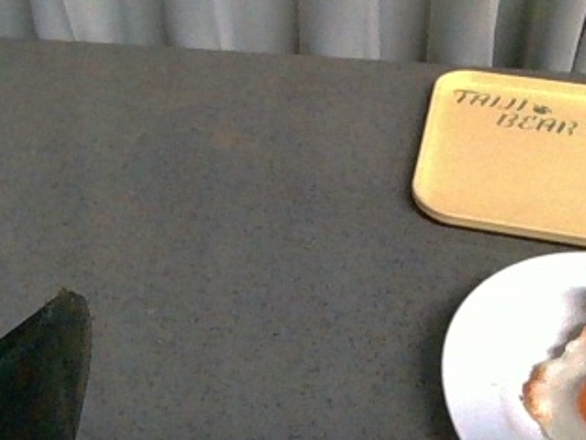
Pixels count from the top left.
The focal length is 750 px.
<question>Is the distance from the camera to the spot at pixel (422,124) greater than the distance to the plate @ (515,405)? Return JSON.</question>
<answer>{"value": true}</answer>
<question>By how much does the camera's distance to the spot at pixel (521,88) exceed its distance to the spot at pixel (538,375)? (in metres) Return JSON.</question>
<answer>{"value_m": 0.274}</answer>
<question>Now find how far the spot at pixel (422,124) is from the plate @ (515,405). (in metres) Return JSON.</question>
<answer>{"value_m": 0.300}</answer>
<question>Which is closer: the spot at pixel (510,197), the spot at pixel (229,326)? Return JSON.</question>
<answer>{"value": "spot at pixel (229,326)"}</answer>
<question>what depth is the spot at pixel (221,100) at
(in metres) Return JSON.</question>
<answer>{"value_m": 0.669}</answer>
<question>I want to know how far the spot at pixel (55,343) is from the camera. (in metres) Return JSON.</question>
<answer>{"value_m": 0.091}</answer>
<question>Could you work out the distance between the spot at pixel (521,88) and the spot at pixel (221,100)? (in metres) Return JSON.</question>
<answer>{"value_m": 0.274}</answer>
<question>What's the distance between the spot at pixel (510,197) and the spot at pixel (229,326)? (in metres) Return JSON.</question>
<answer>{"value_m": 0.230}</answer>
